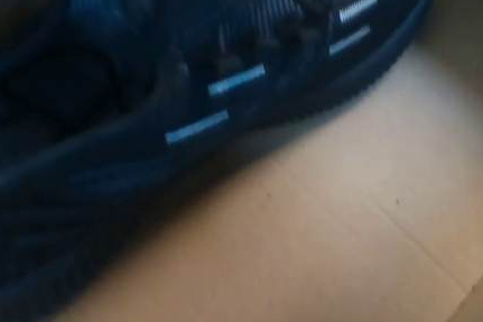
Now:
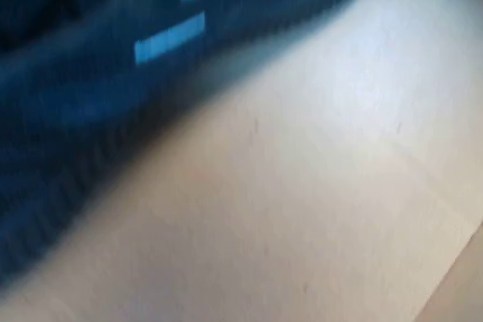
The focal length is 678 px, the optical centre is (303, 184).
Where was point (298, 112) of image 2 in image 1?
[306, 187]
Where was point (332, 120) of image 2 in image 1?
[336, 195]
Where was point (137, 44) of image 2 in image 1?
[167, 133]
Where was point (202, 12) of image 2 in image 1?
[225, 110]
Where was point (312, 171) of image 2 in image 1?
[316, 238]
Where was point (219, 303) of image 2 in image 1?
out of view
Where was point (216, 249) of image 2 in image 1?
[228, 304]
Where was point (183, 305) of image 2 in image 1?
out of view
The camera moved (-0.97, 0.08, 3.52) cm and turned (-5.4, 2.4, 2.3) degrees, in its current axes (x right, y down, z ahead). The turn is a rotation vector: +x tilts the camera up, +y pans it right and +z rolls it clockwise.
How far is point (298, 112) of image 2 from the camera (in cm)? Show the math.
In image 1: (306, 187)
Lens distortion: small
Corrected for the turn = (306, 187) rotated by (5.4, -2.4, -2.3) degrees = (276, 123)
Shift in x = 276 - 298 = -22 px
Pixels from centre = 276 - 303 = -27 px
Depth = (focal length * move right - pixels from centre * move ahead) / shift = (678 * (-0.97) - (-27) * 3.52) / (-22) = (-657.66 - (-95.04)) / (-22) = -562.62 / (-22) = 25.6 cm
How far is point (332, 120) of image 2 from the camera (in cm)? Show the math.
In image 1: (336, 195)
Lens distortion: small
Corrected for the turn = (336, 195) rotated by (5.4, -2.4, -2.3) degrees = (307, 130)
Shift in x = 307 - 332 = -25 px
Pixels from centre = 307 - 303 = 4 px
Depth = (focal length * move right - pixels from centre * move ahead) / shift = (678 * (-0.97) - 4 * 3.52) / (-25) = (-657.66 - 14.08) / (-25) = -671.74 / (-25) = 26.9 cm
